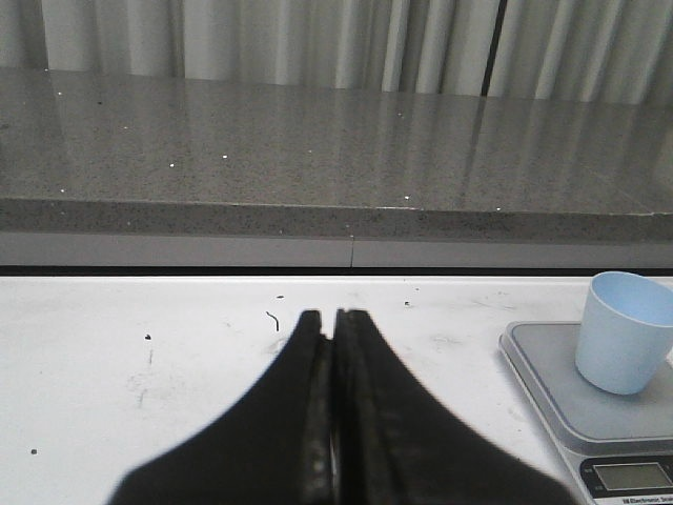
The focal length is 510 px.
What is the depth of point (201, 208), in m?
0.574
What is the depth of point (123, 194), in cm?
57.7
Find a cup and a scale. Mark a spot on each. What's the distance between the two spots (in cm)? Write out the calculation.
Cup: pixel (623, 332), depth ≈ 40.1 cm
Scale: pixel (589, 405), depth ≈ 42.4 cm
Offset in the image plane ≈ 6.5 cm
Depth offset = 42.4 − 40.1 = 2.3 cm
Total distance = √(offset in the image plane² + depth offset²) = √(6.5² + 2.3²) = 6.9 cm
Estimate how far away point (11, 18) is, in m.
1.026
